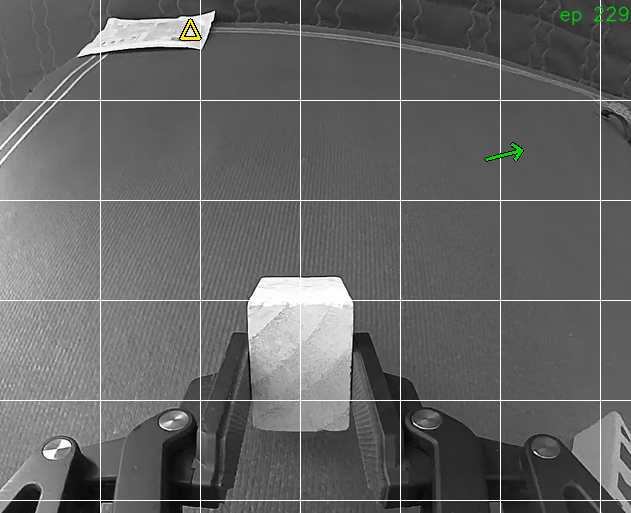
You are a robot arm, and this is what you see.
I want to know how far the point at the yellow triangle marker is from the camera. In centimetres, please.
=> 38.5 cm
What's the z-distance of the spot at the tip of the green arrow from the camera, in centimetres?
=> 29.2 cm
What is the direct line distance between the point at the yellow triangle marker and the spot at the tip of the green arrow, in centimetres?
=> 36.8 cm
